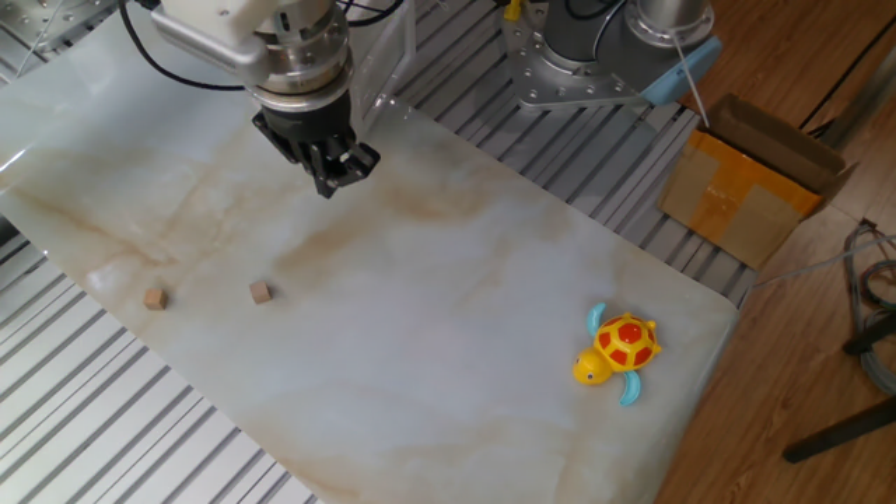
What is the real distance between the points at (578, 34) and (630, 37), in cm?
10.0
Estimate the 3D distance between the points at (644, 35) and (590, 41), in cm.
10.8
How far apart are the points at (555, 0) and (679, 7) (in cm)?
21.4
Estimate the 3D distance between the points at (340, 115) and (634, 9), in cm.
49.4
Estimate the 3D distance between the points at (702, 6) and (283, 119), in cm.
54.5
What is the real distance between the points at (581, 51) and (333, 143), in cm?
54.8
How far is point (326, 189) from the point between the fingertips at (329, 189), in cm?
2.2
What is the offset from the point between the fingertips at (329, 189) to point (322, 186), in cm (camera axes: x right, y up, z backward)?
-0.3, 0.1, 2.4
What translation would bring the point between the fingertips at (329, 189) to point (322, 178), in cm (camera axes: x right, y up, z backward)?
0.1, 0.7, 4.3
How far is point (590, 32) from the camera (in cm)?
91.8
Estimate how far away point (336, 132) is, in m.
0.54
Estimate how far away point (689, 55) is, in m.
0.84
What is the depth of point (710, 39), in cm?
85.0
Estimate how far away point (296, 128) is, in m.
0.52
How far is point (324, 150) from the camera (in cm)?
57.6
